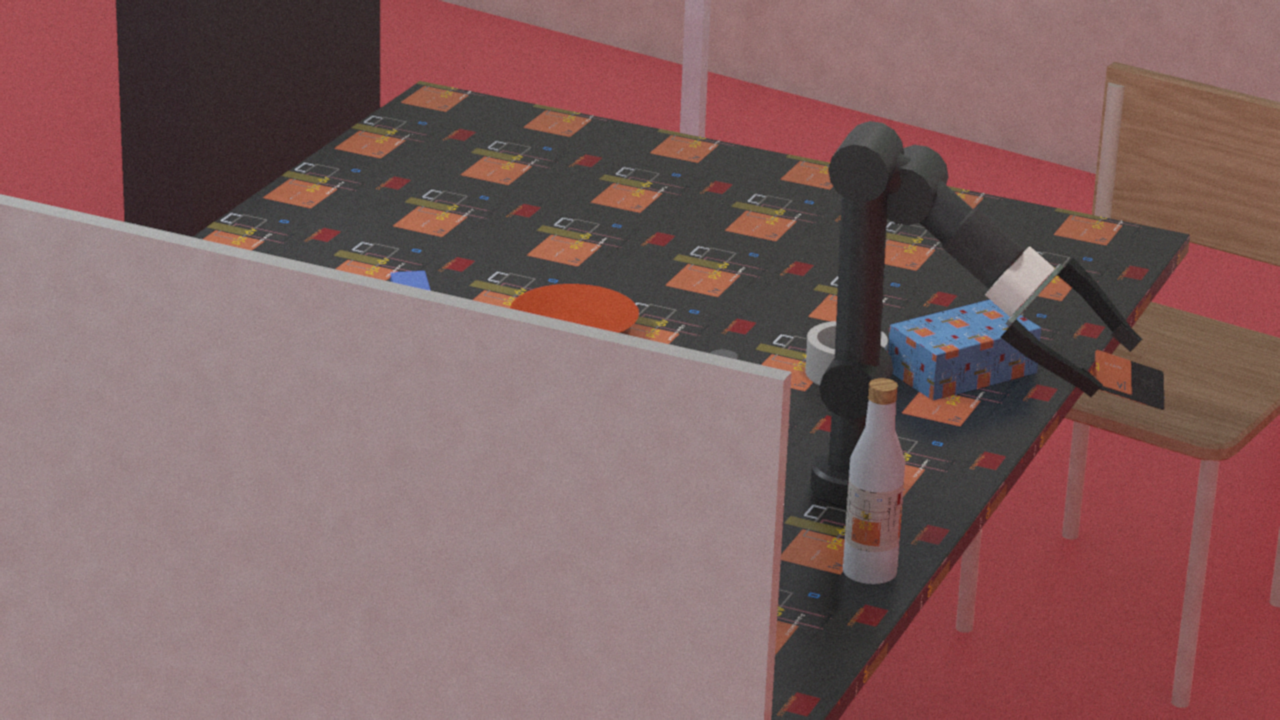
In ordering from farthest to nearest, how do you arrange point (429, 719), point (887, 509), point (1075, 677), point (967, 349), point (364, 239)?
point (1075, 677) → point (364, 239) → point (967, 349) → point (887, 509) → point (429, 719)

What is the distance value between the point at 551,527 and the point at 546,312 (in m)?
1.073

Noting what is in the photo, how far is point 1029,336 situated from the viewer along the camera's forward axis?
141.61 inches

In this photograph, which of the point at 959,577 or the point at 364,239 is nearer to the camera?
the point at 364,239

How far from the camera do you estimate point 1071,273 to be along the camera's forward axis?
12.097ft

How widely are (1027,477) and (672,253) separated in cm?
153.2

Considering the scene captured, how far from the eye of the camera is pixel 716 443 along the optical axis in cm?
304.3

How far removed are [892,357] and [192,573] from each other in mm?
1075

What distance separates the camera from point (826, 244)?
444.4cm

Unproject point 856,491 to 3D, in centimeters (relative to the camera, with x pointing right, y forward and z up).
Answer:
(23.7, 358.2, -14.4)

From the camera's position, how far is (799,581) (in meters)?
3.620

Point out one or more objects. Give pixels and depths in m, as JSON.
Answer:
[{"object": "plate", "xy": [580, 306], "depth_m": 4.225}, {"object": "card", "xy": [1130, 380], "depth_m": 3.640}]

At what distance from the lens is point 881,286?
3.685 metres

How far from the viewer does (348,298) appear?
10.343 ft

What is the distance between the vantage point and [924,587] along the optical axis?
3.622 m

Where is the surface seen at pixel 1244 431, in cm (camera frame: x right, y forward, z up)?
(90.8, 492.6, -10.7)

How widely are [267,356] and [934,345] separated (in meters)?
1.083

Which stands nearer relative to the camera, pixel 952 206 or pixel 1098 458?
pixel 952 206
